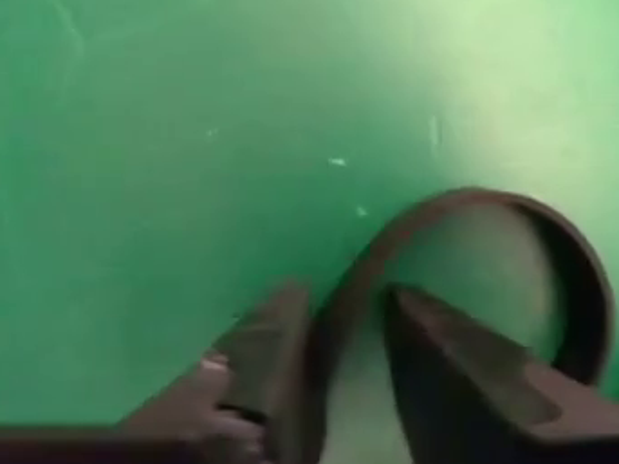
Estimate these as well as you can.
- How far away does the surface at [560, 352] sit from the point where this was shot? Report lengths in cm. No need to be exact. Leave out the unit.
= 10
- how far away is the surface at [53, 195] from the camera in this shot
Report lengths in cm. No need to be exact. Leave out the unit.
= 11
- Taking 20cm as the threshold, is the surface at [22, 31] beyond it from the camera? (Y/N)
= N
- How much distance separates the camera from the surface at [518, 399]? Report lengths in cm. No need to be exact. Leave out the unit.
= 6
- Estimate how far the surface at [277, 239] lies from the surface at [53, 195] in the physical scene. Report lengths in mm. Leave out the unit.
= 43
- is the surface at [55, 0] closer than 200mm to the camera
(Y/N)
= Y
